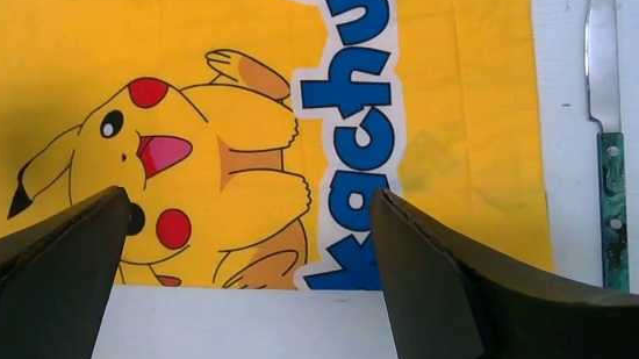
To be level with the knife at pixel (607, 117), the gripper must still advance twelve centimetres.
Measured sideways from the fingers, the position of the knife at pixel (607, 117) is twenty-two centimetres right.
